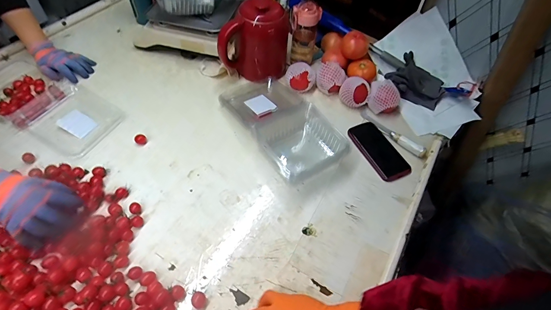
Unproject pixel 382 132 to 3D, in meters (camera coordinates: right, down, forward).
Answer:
(0.279, -0.058, 0.784)

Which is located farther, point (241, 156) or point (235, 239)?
point (241, 156)

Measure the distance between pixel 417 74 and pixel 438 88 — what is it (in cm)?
6.9

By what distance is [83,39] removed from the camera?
981 millimetres

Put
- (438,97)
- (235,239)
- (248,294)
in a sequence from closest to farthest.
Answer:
(248,294), (235,239), (438,97)

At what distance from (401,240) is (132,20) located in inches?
43.85

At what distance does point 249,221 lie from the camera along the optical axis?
24.68 inches

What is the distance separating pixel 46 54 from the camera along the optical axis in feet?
2.738

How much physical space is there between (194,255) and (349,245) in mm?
305

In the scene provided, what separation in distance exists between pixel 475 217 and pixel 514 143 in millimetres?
274

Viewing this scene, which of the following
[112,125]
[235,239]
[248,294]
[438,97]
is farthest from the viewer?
[438,97]

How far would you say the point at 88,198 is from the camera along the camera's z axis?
0.604 metres

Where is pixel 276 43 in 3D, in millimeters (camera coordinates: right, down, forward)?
(3, -318, 857)

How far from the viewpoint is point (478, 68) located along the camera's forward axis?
0.894 meters

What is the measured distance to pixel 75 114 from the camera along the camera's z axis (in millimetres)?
755

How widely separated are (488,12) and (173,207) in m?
0.897

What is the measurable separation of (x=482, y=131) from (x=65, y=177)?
46.18 inches

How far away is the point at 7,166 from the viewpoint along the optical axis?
65.8cm

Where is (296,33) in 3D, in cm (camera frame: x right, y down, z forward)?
(6.2, -36.6, 90.6)

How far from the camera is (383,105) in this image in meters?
0.795

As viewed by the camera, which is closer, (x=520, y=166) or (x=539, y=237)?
(x=539, y=237)

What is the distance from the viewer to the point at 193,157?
0.710 metres
